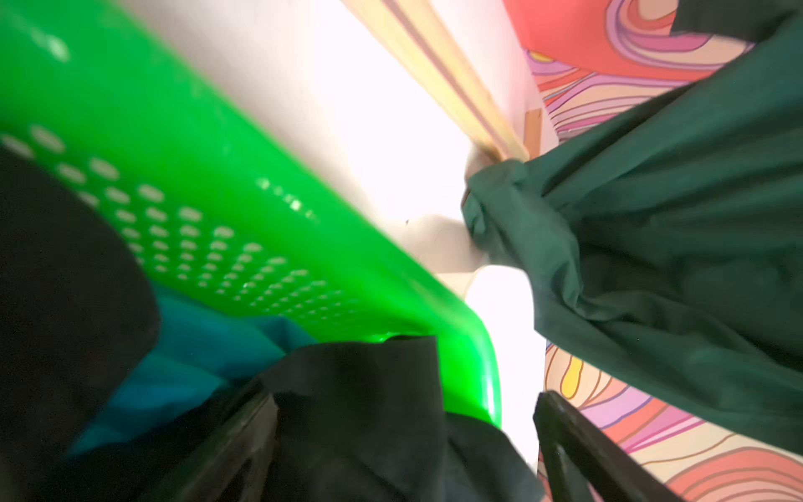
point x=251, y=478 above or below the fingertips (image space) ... below
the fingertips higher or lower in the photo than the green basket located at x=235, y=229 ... lower
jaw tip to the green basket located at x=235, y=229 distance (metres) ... 0.073
